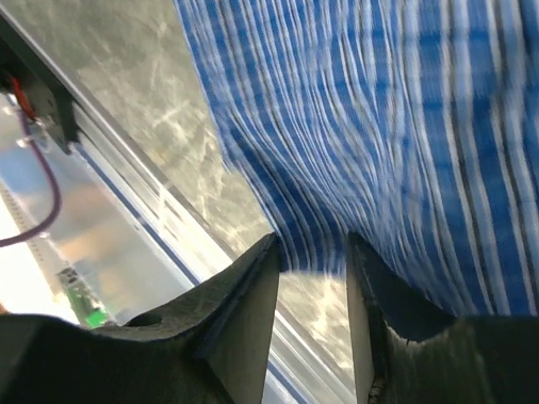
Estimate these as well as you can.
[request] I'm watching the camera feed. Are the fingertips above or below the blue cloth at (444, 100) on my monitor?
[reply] below
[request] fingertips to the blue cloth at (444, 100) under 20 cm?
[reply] yes
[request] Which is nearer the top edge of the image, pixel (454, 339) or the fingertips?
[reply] the fingertips
